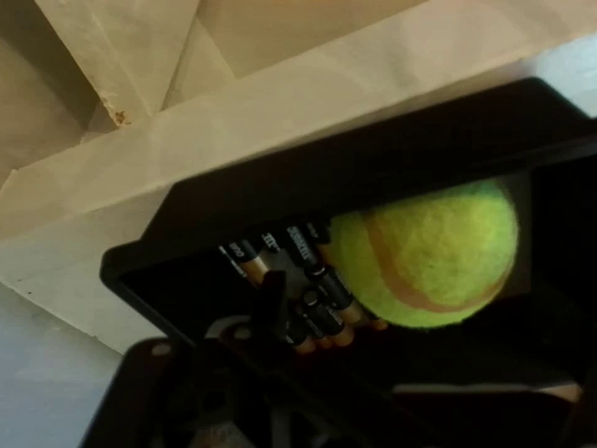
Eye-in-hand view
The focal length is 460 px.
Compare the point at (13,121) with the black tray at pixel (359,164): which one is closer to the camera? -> The black tray at pixel (359,164).
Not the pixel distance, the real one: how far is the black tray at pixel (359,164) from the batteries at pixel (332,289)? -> It's about 0.097 m.
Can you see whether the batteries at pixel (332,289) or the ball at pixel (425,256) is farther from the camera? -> It's the batteries.
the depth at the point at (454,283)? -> It's about 0.133 m away.
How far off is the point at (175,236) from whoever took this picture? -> I'd say 0.141 m.
